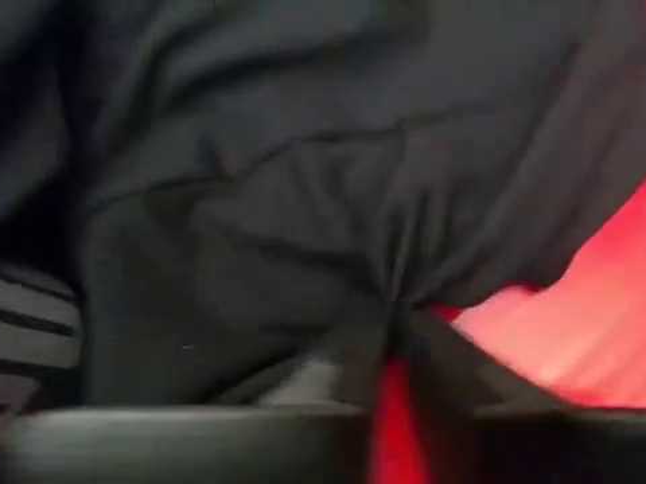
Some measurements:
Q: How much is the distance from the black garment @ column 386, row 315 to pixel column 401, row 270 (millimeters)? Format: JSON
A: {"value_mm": 12}
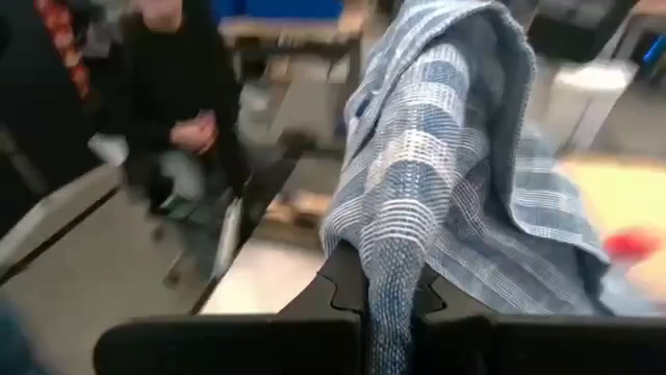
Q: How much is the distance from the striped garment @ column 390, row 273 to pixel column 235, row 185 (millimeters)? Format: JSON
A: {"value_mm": 713}
